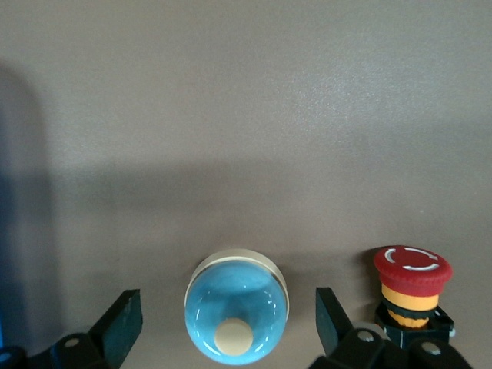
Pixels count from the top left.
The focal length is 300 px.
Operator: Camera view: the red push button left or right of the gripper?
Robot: Right.
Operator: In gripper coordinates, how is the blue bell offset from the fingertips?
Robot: 0.5 cm to the right / 0.4 cm down / 0.8 cm back.
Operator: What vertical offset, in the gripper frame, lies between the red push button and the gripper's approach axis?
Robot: 0.7 cm up.
